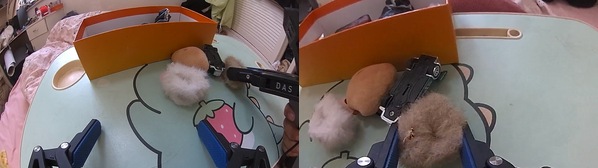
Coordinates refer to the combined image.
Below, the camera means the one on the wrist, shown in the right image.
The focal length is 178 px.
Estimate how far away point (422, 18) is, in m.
0.14
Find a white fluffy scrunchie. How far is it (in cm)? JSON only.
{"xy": [332, 122], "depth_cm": 13.2}
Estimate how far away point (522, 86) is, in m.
0.15
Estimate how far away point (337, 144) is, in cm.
13.1
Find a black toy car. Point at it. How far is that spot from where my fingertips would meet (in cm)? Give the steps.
Where the fingertips would meet: at (430, 130), depth ~ 12.9 cm
Black toy car: at (412, 90), depth ~ 14.1 cm
Ahead = object depth - fingertip depth = 14.1 - 12.9 = 1.2 cm
Right of the fingertips ~ -1.5 cm
Down from the fingertips ~ -3.0 cm
Distance = sqrt(ahead**2 + right**2 + down**2) = sqrt(1.2**2 + (-1.5)**2 + (-3.0)**2) = 3.6 cm
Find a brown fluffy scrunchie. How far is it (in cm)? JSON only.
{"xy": [432, 142], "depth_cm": 10.5}
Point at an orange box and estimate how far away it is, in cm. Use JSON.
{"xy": [372, 50], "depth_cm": 16.4}
